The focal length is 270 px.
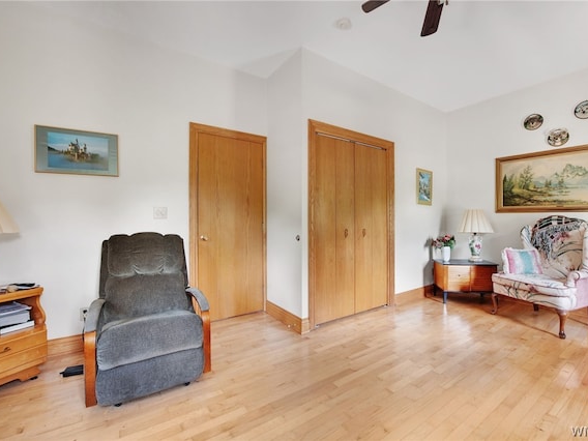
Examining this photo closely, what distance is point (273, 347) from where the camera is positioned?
2.42 m

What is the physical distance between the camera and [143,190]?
261 cm

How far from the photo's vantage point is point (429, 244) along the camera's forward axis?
13.1ft

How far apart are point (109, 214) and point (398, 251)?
3.29 metres

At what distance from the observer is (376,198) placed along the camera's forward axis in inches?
132

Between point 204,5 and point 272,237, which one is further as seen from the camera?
point 272,237

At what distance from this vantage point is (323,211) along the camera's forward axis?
288cm

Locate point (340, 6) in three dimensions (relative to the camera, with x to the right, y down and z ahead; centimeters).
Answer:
(37, -171, 216)

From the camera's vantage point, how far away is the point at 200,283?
9.58 ft

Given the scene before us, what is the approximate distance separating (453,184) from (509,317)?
2026mm

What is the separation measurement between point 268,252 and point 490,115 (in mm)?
3666

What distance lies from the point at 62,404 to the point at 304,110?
289cm

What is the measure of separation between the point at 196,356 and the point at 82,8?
2.87m

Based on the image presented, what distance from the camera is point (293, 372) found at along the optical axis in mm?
2016

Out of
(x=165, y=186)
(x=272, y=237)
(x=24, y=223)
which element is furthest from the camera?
(x=272, y=237)

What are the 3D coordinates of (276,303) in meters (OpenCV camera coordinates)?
(-0.19, 0.96, 3.11)

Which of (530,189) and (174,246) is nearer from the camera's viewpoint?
(174,246)

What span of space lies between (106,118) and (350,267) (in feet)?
9.22

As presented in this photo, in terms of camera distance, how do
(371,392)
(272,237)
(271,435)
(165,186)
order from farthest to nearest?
1. (272,237)
2. (165,186)
3. (371,392)
4. (271,435)

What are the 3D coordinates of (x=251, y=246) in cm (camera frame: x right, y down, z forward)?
(-51, 32, 325)

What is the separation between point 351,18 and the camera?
228cm

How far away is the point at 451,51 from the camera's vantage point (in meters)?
2.72
